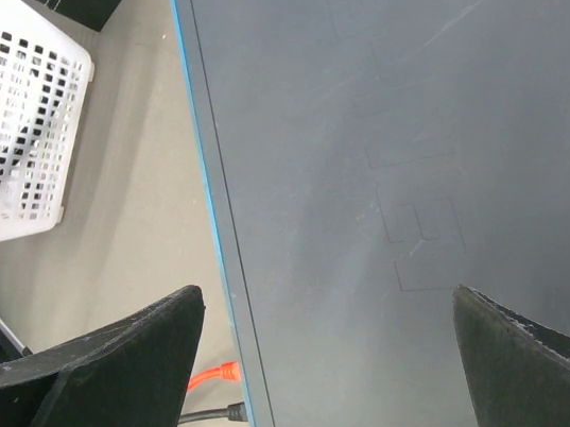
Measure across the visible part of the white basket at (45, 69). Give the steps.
True size ≈ 20.2 cm
Edge pixels: (45, 19), (45, 229)
Apparent size = 229 - 19 = 210 px
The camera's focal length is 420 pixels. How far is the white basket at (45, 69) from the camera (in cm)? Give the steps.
Depth = focal length * true size / apparent size = 420 * 20.2 / 210 = 40.4 cm
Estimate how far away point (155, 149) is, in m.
0.38
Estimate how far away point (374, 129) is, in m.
0.23
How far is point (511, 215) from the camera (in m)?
0.20
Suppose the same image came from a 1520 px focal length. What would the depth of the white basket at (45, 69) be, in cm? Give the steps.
Depth = focal length * true size / apparent size = 1520 * 20.2 / 210 = 146.2 cm
